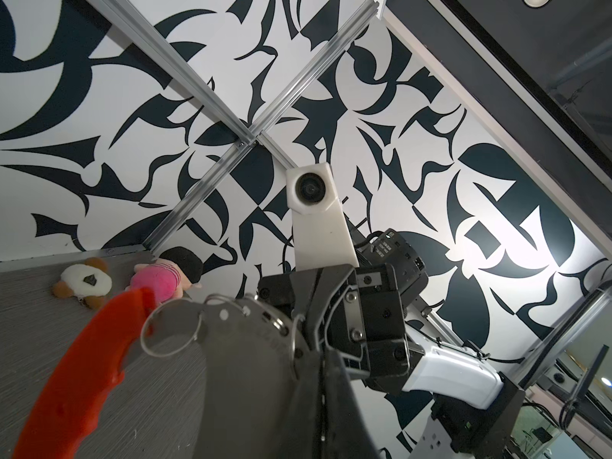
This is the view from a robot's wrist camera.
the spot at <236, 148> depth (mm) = 773
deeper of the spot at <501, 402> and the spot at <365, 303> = spot at <501, 402>
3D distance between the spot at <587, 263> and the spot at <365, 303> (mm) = 952
